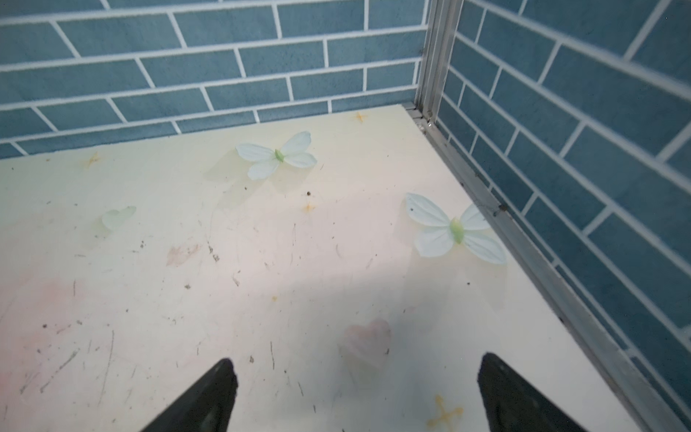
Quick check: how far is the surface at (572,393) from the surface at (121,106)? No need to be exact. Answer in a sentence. The surface at (121,106) lies at a distance from the surface at (572,393) of about 60 cm.
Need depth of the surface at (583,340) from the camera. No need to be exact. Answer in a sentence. The depth of the surface at (583,340) is 20 cm.
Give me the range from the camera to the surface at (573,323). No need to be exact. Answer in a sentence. Looking through the camera, the surface at (573,323) is about 22 cm away.
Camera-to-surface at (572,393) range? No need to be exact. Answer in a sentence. Looking through the camera, the surface at (572,393) is about 16 cm away.
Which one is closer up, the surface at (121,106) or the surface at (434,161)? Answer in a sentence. Of the two, the surface at (121,106) and the surface at (434,161), the one nearest the camera is the surface at (434,161).
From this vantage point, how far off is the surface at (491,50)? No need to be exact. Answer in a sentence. The z-distance from the camera to the surface at (491,50) is 31 cm.
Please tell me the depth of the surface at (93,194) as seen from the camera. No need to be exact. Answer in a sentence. Along the camera's viewing axis, the surface at (93,194) is 31 cm out.
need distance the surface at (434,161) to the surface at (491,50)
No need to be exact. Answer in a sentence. From the surface at (434,161) to the surface at (491,50) it is 14 cm.
